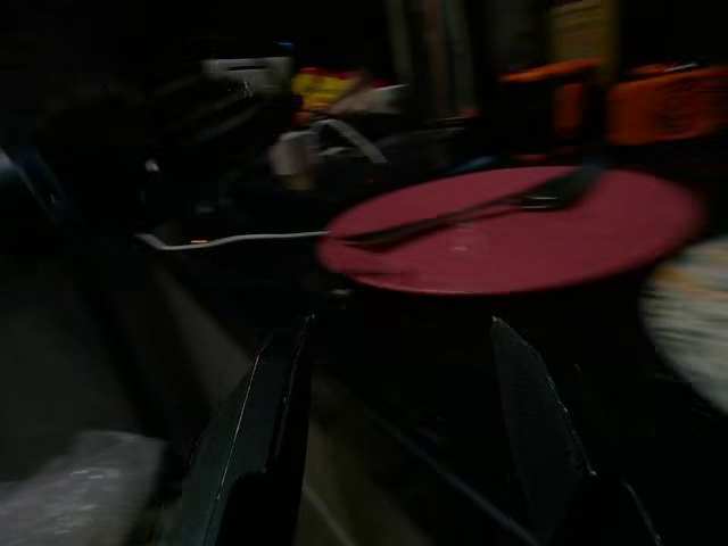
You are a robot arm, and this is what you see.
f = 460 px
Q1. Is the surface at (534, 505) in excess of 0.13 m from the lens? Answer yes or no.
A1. No.

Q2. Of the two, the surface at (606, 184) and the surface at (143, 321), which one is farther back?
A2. The surface at (143, 321).

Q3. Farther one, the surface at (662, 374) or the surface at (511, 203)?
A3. The surface at (511, 203).

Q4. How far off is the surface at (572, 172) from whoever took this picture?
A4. About 0.311 m.

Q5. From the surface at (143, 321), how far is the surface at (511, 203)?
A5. About 0.756 m.

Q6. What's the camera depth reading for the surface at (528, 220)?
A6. About 0.284 m.

